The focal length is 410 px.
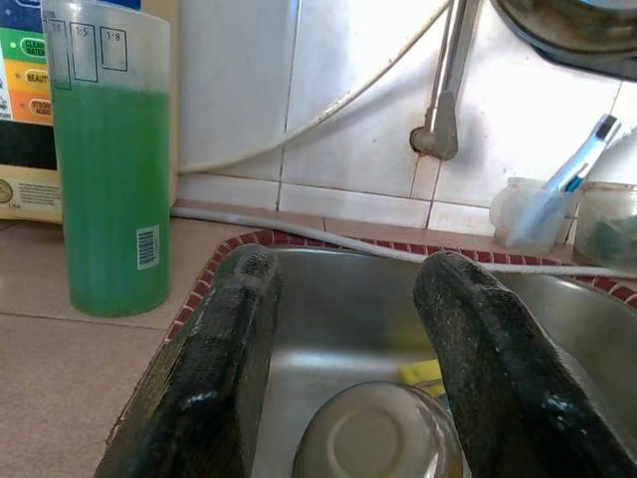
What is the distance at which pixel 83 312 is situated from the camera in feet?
0.776

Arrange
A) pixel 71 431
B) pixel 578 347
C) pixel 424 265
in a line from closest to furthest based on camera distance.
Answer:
pixel 424 265 < pixel 71 431 < pixel 578 347

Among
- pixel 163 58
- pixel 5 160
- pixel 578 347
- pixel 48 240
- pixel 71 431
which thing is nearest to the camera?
pixel 71 431

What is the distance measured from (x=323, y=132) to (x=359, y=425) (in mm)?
305

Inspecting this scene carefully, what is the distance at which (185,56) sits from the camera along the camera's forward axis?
0.419 metres

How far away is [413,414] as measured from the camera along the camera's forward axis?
1.018ft

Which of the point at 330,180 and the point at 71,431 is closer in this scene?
the point at 71,431

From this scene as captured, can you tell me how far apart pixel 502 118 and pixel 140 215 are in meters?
0.416

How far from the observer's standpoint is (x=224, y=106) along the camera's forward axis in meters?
0.438

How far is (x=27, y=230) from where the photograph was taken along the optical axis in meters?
0.326

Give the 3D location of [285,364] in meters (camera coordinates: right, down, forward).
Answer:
(-0.038, 0.135, 0.422)

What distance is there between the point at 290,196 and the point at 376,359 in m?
0.213

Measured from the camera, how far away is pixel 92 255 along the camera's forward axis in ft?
0.730

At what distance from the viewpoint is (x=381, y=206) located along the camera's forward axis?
0.490 metres

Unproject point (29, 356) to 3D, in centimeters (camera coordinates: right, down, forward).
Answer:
(-14.5, 5.9, 19.7)

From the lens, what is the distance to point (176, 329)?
23.8 centimetres

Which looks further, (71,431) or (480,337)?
(71,431)

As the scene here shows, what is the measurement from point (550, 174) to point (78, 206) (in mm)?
506

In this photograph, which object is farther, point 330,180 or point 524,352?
point 330,180

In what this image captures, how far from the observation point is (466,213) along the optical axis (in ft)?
1.644

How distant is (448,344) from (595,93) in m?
0.518

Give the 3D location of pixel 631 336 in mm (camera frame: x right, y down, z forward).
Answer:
(293, 94, 374)

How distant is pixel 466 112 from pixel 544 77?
0.317 feet
